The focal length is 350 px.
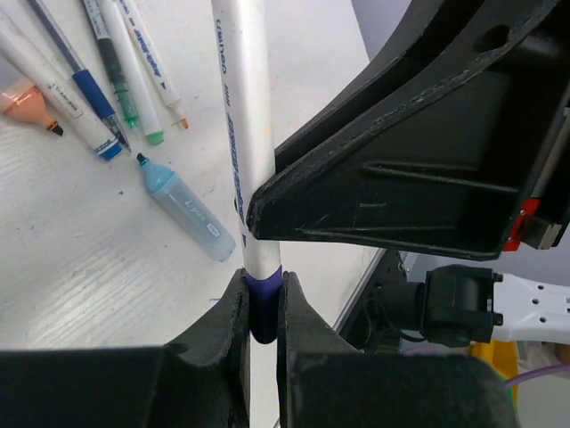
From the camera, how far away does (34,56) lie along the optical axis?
18.4 cm

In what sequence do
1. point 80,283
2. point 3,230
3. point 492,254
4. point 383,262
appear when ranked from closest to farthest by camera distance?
point 492,254 → point 3,230 → point 80,283 → point 383,262

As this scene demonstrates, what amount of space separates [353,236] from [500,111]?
5.5cm

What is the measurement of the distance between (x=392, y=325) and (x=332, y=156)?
40.1 cm

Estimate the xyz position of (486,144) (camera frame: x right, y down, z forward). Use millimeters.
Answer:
(58, -21, 101)

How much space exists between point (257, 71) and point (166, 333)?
211 mm

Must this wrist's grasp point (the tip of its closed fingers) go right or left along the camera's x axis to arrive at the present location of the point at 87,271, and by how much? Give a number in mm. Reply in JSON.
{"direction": "left", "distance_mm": 114}

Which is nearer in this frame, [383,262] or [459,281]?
[459,281]

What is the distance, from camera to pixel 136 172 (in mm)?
237

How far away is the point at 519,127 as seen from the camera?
3.85 inches

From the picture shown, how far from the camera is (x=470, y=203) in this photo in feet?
0.36

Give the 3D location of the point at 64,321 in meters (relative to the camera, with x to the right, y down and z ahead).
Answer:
(-0.129, 0.060, 0.196)

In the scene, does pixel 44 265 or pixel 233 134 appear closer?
pixel 233 134

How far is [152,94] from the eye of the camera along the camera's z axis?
0.819 feet

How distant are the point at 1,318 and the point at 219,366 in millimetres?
177

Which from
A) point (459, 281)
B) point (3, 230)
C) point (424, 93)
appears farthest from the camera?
point (459, 281)

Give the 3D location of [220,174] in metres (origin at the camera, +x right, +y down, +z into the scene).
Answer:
(-0.060, -0.036, 0.295)

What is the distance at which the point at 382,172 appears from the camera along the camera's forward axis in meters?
0.10

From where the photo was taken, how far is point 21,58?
181 mm

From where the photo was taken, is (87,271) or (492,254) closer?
(492,254)

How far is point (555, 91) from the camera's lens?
91 mm

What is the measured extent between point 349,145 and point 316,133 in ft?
0.05

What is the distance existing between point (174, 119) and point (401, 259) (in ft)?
1.35

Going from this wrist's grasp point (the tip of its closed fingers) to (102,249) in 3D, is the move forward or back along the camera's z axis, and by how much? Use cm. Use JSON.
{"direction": "forward", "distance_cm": 6.7}

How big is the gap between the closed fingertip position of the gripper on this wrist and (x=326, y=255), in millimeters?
266

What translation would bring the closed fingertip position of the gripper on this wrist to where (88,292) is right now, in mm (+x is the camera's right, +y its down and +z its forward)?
(-114, 21, 59)

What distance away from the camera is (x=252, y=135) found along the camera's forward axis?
3.71 inches
